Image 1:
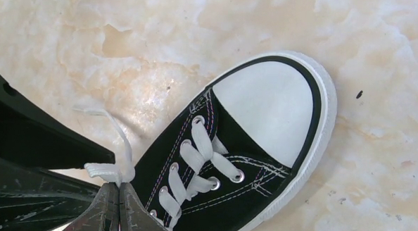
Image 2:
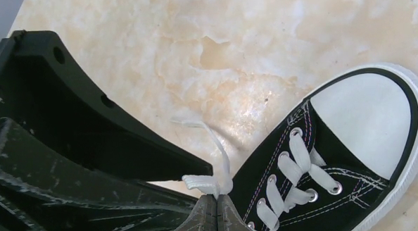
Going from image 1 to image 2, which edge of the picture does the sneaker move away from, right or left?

Left.

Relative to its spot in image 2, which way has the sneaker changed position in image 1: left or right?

Left.

